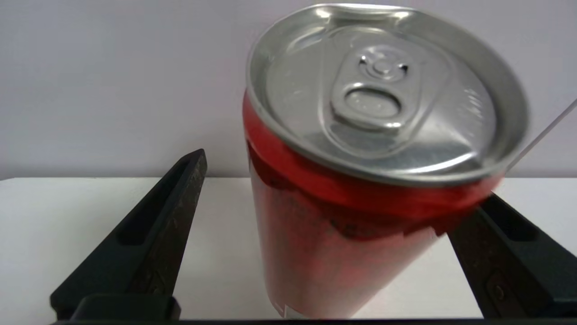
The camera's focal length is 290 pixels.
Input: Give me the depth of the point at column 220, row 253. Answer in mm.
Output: 187 mm, roughly.
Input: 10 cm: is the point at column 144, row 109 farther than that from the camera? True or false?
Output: True
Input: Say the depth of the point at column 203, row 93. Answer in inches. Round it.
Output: 7 in or so.
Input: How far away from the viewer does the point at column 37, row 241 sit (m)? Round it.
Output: It's about 0.19 m away.
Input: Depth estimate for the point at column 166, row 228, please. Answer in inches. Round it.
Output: I'd estimate 3 in.
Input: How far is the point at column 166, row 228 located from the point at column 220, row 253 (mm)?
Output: They're about 113 mm apart.
